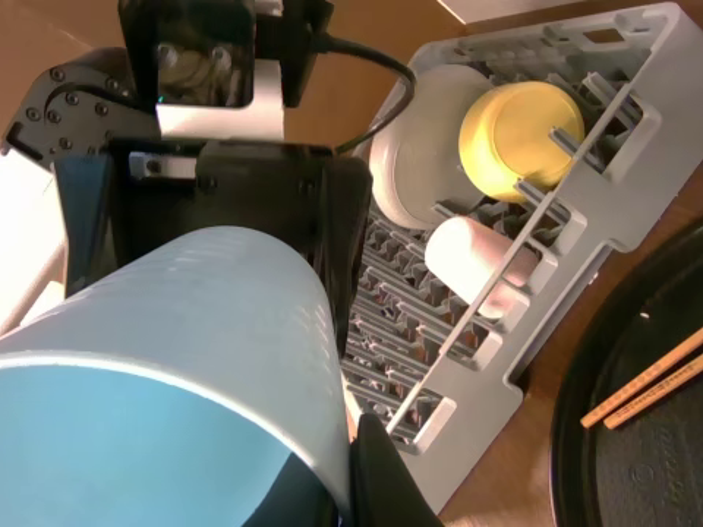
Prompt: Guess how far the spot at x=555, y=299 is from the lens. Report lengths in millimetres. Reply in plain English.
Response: In camera coordinates, the spot at x=555, y=299 has a depth of 406 mm.

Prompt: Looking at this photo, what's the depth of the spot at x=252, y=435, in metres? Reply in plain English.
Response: The depth of the spot at x=252, y=435 is 0.115 m.

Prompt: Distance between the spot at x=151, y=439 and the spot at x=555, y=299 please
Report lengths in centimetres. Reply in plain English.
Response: The spot at x=151, y=439 and the spot at x=555, y=299 are 37.0 cm apart.

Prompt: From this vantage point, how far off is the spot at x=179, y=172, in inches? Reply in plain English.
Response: The camera is separated from the spot at x=179, y=172 by 7.8 in.

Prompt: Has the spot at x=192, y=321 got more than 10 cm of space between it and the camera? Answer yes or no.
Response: No

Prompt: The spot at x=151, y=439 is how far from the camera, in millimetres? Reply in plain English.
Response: The camera is separated from the spot at x=151, y=439 by 108 mm.

